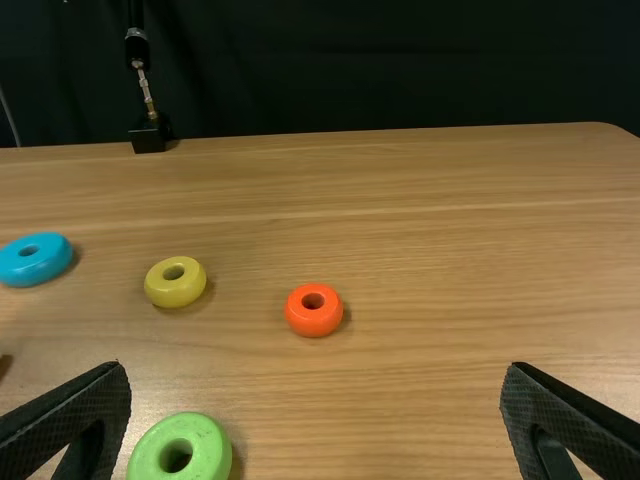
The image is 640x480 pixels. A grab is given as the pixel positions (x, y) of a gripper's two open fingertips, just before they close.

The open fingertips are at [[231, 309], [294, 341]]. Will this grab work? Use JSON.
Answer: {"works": false, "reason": "slips"}

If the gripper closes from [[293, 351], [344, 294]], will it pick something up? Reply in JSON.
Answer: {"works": true}

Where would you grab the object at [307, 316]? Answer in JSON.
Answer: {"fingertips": [[271, 319], [357, 314]]}

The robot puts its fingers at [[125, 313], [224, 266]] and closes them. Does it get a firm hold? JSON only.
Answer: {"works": true}

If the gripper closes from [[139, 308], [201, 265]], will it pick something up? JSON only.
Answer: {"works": true}

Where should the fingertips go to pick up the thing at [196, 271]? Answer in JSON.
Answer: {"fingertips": [[135, 302], [218, 274]]}

